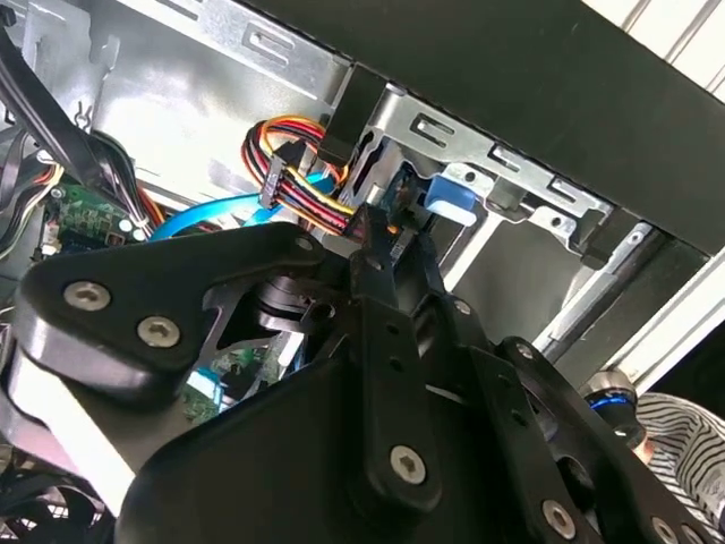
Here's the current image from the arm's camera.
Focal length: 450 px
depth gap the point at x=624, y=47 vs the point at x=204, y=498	5.5 cm
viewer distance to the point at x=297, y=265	10.6 cm
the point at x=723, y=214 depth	13.6 cm
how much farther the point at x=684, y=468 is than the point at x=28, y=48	52.0 cm
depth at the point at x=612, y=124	11.9 cm
